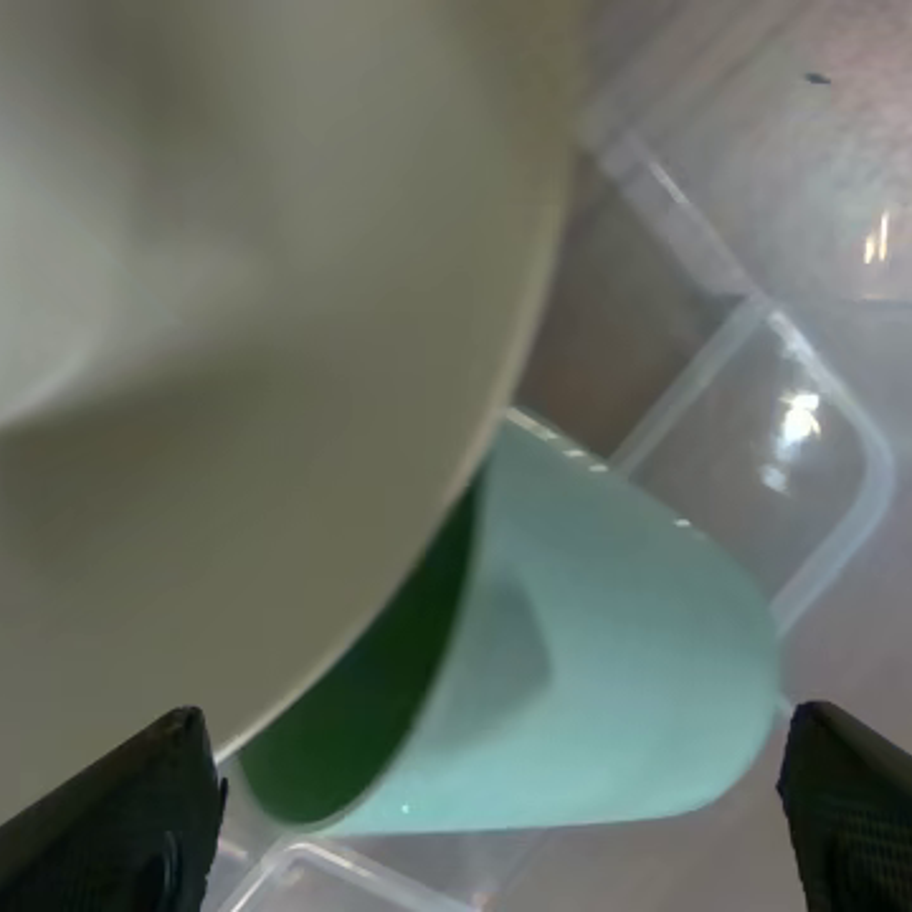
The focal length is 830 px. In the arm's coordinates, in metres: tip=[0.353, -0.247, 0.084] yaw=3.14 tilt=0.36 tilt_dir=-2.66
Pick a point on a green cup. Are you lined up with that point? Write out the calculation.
Green cup: at (548, 697)
Where the gripper would land: (467, 684)
Offset right in the picture ≈ 0.013 m
Offset up in the picture ≈ -0.007 m
Picture right, in the arm's axes = (cos(yaw), sin(yaw)) = (cos(3.14), sin(3.14)) = (-1.000, 0.002)
Picture up, in the arm's axes = (-sin(yaw), cos(yaw)) = (-0.002, -1.000)
Move = offset right × picture right + offset up × picture up = 0.013 × (-1.000, 0.002) + (-0.007) × (-0.002, -1.000) = (-0.013, 0.007) m
New position = tip + move = (0.353, -0.247) + (-0.013, 0.007) = (0.340, -0.240) m
Distance to move = √((-0.013)² + 0.007²) = 0.015 m
Lined up (within 0.02 m)? 0.015 < 0.02, so yes
